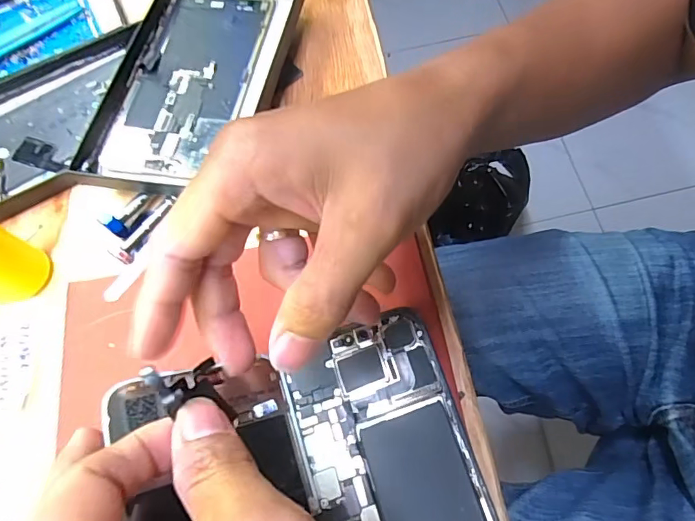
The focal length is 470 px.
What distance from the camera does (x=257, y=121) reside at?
160 mm

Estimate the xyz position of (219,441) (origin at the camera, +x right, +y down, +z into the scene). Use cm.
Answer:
(-3.8, 5.5, 15.1)

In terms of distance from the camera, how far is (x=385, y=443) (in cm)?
22.0

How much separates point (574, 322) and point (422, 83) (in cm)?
26.8

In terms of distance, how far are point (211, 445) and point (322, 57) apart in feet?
0.904

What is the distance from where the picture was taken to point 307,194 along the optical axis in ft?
0.537

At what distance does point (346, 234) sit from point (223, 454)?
0.249ft

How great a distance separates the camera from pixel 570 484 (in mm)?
350

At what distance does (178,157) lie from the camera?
11.64 inches

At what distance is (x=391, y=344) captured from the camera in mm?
233

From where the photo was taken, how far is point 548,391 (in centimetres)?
37.4

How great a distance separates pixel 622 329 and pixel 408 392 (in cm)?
22.9

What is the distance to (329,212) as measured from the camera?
0.531 ft

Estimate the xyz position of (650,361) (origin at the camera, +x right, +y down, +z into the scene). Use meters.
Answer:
(0.239, 0.079, 0.347)

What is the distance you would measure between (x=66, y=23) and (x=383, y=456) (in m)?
0.376

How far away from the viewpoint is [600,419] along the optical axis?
1.268ft

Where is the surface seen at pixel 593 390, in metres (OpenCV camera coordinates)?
(0.202, 0.106, 0.366)

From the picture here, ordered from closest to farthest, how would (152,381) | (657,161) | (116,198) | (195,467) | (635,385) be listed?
1. (195,467)
2. (152,381)
3. (116,198)
4. (635,385)
5. (657,161)

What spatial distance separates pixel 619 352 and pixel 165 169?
35.4 cm

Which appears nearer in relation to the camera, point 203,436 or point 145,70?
point 203,436

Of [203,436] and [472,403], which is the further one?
[472,403]

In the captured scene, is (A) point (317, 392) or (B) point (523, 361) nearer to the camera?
(A) point (317, 392)

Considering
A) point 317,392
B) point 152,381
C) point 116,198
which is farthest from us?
point 116,198
